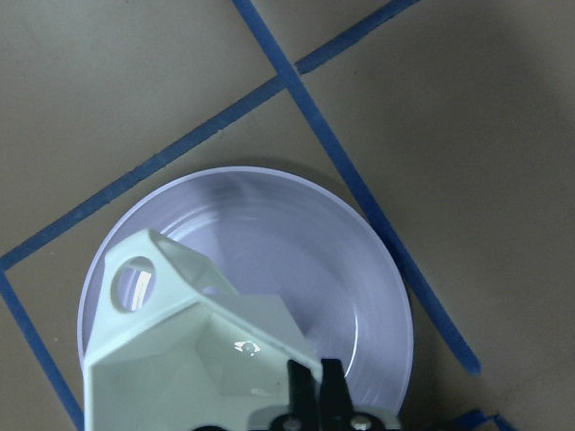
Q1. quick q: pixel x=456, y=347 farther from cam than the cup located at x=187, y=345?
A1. Yes.

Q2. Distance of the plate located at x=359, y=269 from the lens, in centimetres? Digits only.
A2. 26.4

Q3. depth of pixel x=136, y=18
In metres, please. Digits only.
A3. 0.290

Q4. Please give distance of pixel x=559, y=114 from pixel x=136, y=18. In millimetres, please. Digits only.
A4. 269

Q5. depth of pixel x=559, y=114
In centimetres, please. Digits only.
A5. 26.2

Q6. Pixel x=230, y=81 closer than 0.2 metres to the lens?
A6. No.

